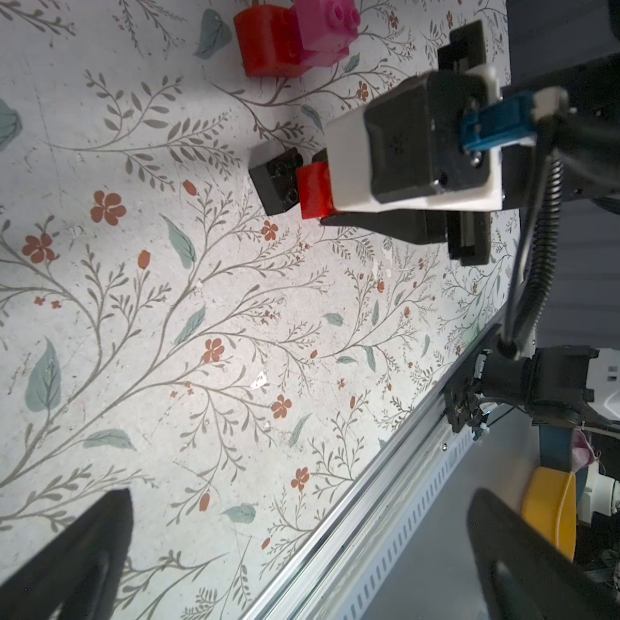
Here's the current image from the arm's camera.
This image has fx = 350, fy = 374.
Please check if the fingers are aligned to the black square brick seen at (276,179) within 0.03m. -> nope
Is the gripper going to be short of the black square brick seen at (276,179) even after moving 0.1m in the direction it points? -> yep
Could you estimate how far the small red square brick seen at (314,190) is from the fingertips of the gripper (meters)? -> 0.183
